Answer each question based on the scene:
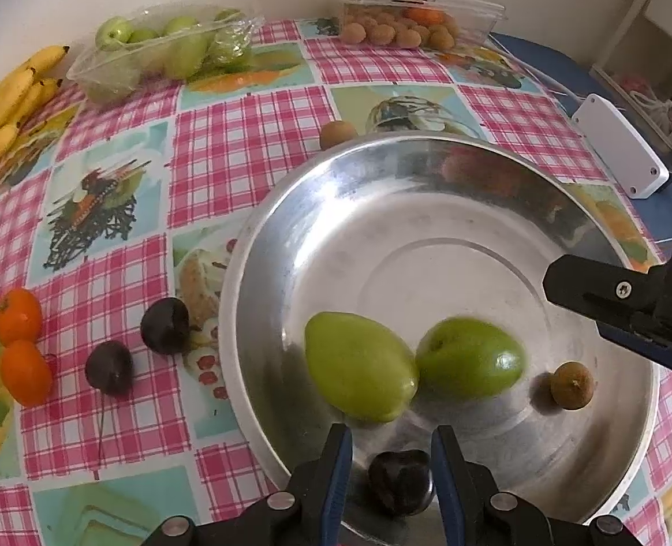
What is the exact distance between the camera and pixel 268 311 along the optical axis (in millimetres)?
162

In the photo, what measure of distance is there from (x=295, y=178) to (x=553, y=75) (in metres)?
0.43

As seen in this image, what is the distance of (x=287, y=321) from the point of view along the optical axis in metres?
0.17

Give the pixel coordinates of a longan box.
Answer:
[410,9]

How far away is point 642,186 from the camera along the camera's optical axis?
0.24m

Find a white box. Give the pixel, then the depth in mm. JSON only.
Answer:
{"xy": [621, 145], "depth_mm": 252}

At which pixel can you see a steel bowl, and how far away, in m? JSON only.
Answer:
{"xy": [243, 257], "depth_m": 0.155}

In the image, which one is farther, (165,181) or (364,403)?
(165,181)

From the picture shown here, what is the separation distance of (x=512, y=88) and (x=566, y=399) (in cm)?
32.2

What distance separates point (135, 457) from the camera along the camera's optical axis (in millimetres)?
138

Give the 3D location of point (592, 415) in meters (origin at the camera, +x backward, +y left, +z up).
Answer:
(-0.150, -0.145, -0.076)

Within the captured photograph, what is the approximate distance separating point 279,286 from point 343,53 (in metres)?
0.28

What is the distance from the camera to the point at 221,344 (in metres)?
0.14

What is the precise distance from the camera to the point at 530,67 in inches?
13.02

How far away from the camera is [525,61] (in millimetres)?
375

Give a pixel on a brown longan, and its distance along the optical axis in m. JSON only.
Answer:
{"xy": [571, 385], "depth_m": 0.144}

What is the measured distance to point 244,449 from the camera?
14.4 centimetres

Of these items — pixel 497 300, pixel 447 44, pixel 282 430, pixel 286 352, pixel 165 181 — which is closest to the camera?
pixel 282 430

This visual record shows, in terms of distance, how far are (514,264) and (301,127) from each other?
6.93 inches

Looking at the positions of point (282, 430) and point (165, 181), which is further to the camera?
point (165, 181)

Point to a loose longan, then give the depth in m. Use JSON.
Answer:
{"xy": [338, 133], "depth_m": 0.218}

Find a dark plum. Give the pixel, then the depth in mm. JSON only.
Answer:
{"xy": [400, 479], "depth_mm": 119}

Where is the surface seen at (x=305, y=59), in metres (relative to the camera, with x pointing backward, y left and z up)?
(-0.304, 0.037, 0.212)
